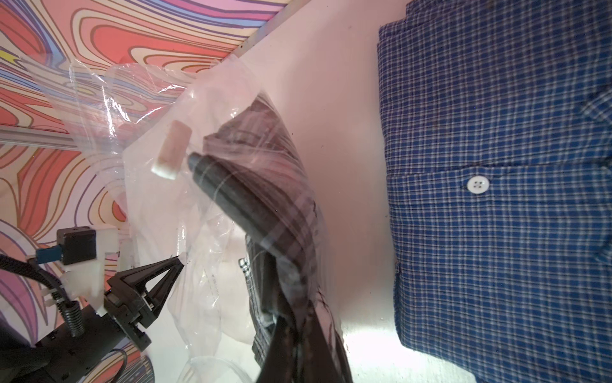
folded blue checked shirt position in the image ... (497, 166)
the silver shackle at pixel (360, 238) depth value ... not in view
